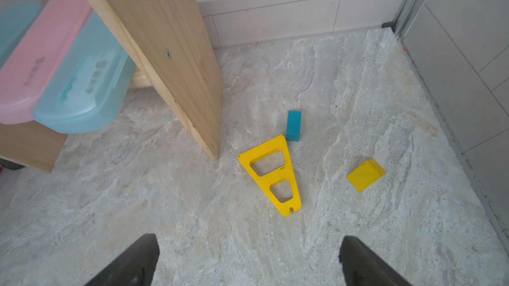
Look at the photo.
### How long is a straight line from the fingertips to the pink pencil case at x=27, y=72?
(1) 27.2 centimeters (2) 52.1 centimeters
(1)

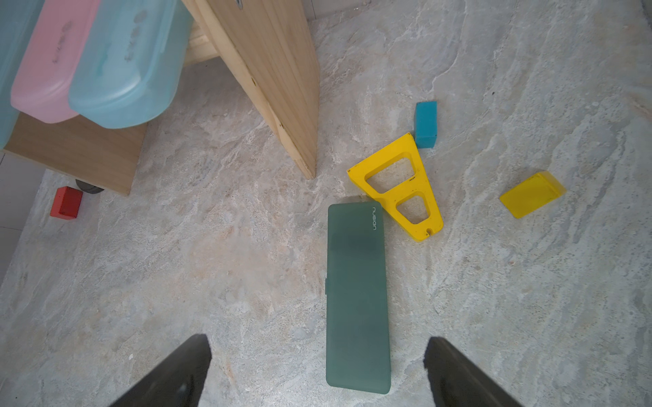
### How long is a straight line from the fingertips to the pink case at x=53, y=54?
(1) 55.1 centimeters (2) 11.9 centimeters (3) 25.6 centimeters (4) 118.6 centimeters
(3)

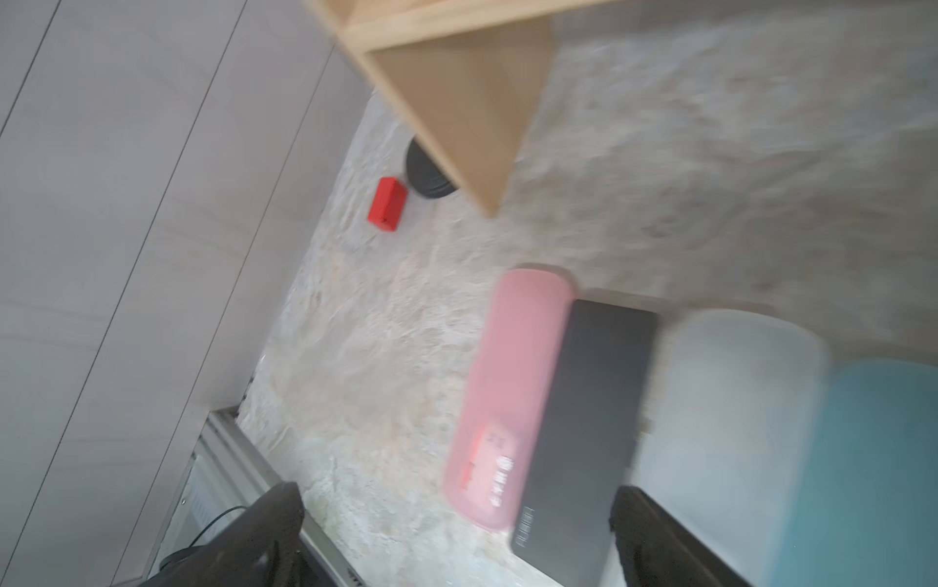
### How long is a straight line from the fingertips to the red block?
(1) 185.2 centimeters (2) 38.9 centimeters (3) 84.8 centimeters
(2)

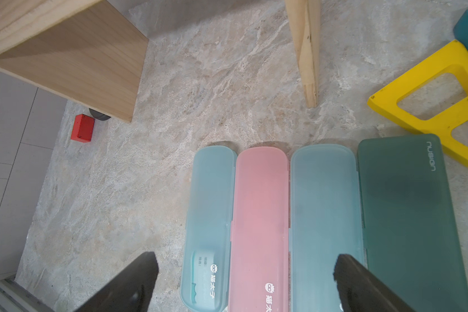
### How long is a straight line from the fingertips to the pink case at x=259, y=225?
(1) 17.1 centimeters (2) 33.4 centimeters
(1)

